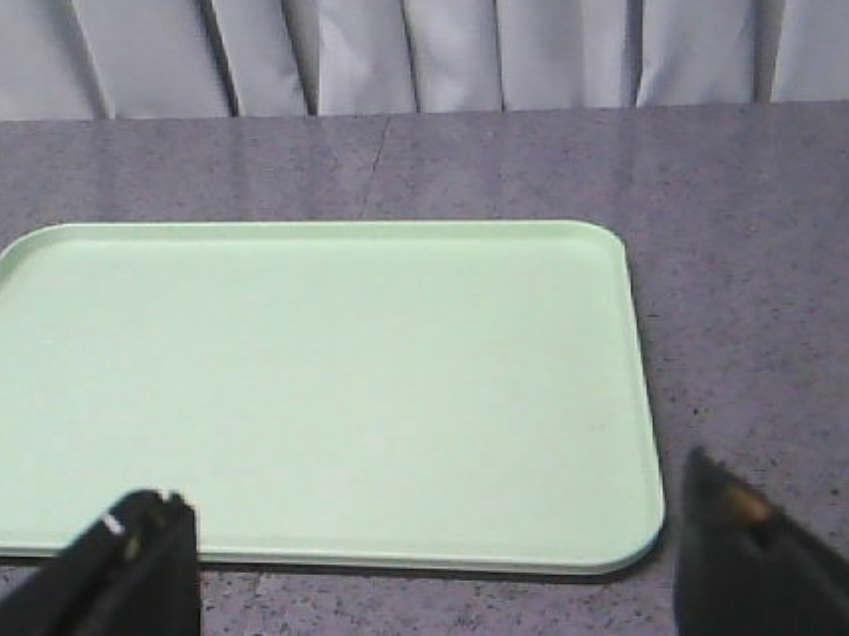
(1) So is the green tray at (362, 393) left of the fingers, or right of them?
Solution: left
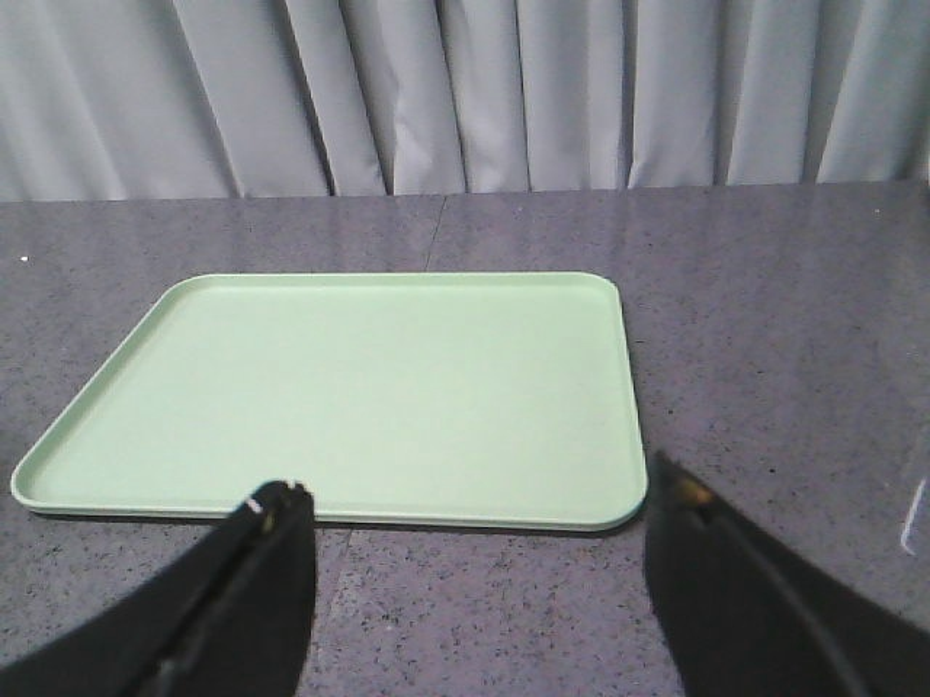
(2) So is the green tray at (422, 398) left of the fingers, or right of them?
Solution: left
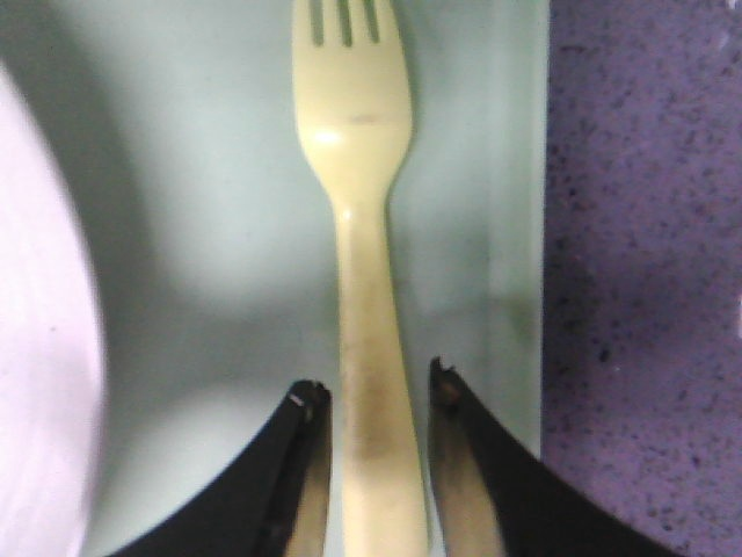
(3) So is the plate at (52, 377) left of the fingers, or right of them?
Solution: left
